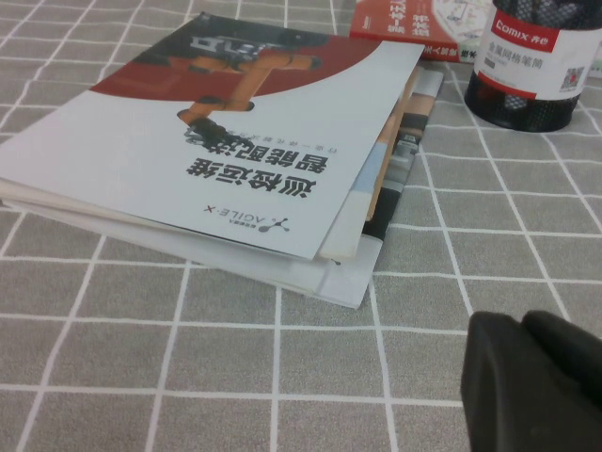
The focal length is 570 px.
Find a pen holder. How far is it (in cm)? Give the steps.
Location: (536, 56)
Edge pixels: (480, 42), (587, 74)
Apparent size = √((587 - 480)² + (74 - 42)²) = 112 px
Real size ≈ 7.8 cm
Distance = focal length × real size / apparent size = 570 × 7.8 / 112 = 39.7 cm
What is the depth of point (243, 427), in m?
0.237
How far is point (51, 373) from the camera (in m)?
0.253
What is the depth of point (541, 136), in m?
0.429
